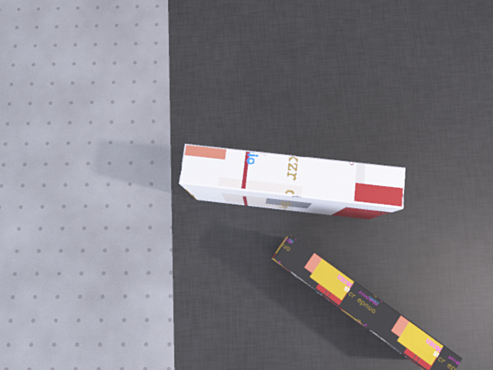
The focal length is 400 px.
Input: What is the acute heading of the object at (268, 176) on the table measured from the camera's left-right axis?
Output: 7 degrees
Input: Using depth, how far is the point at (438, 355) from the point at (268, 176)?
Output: 13.5 centimetres
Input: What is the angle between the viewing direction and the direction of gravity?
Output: 10 degrees
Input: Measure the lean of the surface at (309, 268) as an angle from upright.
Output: 90 degrees
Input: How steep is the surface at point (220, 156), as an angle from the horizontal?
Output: 0 degrees
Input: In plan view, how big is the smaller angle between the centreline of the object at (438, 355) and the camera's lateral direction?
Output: 36 degrees
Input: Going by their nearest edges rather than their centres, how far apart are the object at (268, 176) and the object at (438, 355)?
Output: 2.0 centimetres
